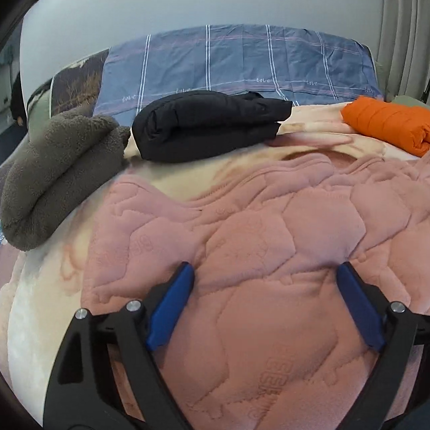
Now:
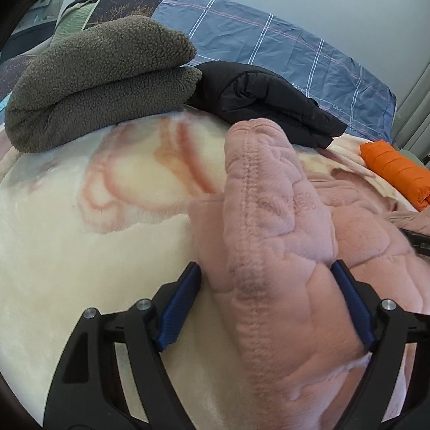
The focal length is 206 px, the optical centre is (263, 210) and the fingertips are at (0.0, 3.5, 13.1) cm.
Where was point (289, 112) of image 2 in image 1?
[211, 122]
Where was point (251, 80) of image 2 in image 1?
[159, 116]
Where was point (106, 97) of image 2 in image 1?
[60, 190]
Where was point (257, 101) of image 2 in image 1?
[173, 130]
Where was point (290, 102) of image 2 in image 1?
[205, 114]
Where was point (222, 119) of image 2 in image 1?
[153, 161]
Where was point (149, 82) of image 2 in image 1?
[85, 162]
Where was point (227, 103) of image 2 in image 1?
[146, 147]
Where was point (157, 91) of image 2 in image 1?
[93, 166]
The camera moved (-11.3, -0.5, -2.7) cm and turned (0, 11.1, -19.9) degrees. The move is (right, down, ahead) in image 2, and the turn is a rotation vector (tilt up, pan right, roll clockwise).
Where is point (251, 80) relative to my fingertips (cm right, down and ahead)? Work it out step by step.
In image 1: (159, 116)
Lens distortion: too large to triangulate
Depth by eye ≈ 22.8 cm
Right of the camera ≈ -1.6 cm
Down from the camera ≈ -16.9 cm
Offset = (right, down, depth) − fingertips = (-1.6, -16.9, 22.8) − (0.0, 3.5, 13.1) = (-1.6, -20.4, 9.7) cm
Between the fingers? no
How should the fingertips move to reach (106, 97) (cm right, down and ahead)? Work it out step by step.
In image 1: (60, 190)
Lens distortion: too large to triangulate
Depth by eye ≈ 14.9 cm
Right of the camera ≈ -17.4 cm
Down from the camera ≈ -12.4 cm
Offset = (right, down, depth) − fingertips = (-17.4, -12.4, 14.9) − (0.0, 3.5, 13.1) = (-17.4, -15.9, 1.8) cm
Between the fingers? no
